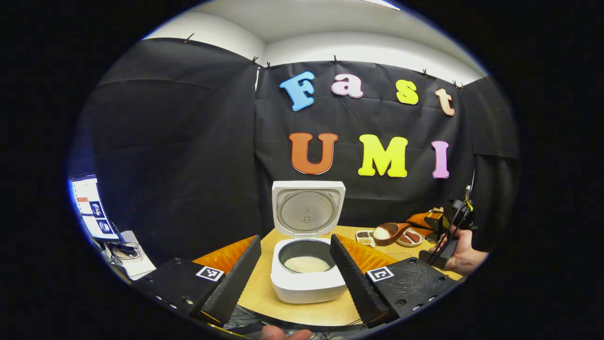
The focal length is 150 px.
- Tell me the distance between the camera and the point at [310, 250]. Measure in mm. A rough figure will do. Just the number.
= 491
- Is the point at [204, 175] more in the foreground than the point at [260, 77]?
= yes
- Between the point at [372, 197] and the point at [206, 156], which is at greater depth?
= point at [372, 197]
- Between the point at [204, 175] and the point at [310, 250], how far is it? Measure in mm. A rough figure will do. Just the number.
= 641
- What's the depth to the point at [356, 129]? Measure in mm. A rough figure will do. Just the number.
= 848
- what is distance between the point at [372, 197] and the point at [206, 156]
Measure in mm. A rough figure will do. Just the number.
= 982
